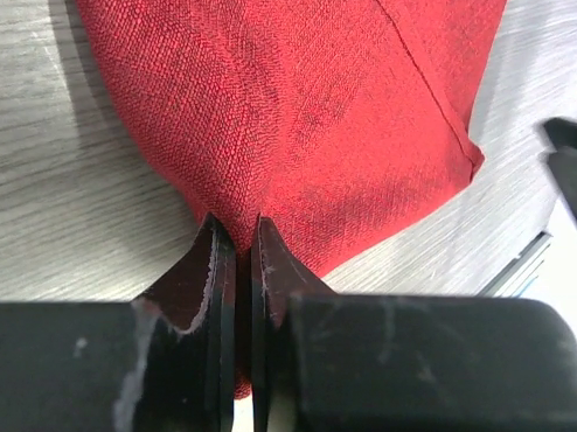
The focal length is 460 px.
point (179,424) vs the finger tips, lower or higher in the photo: Lower.
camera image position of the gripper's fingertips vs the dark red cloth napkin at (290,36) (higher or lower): Lower.
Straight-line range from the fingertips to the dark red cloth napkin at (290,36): 66 millimetres.
